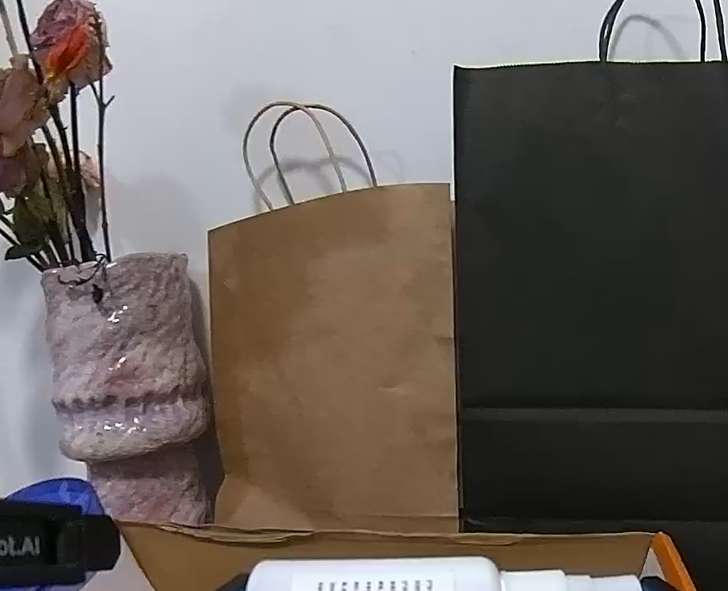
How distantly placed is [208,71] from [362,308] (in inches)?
11.74

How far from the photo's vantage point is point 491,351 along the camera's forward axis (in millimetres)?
324

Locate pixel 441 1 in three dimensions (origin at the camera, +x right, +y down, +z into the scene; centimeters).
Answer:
(5.3, -24.7, 44.9)

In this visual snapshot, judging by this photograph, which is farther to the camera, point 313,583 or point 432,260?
point 432,260

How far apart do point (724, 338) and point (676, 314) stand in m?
0.029

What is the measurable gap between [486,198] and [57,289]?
31.8cm

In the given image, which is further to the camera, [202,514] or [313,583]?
[202,514]

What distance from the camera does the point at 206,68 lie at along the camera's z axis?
52.8 cm

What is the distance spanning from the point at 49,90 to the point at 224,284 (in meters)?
0.212

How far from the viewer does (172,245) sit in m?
0.540

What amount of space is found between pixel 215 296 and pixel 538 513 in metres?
0.306

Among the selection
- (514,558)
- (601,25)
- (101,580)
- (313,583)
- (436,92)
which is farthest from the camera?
(436,92)

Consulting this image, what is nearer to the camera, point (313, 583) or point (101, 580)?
point (313, 583)

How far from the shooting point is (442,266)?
15.31 inches

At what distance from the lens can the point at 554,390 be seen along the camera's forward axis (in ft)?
1.019

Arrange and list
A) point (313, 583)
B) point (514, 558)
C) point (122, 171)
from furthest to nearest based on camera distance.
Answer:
point (122, 171), point (514, 558), point (313, 583)

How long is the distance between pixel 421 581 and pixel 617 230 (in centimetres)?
24.4

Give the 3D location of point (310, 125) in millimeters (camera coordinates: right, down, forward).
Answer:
(-47, -144, 489)

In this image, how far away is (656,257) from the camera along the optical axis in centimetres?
29.2

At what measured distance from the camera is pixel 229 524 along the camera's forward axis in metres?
0.438

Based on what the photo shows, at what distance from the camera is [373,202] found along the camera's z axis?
40.7cm

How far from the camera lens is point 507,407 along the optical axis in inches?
12.59

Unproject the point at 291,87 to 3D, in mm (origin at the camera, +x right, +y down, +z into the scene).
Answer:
(-65, -182, 496)
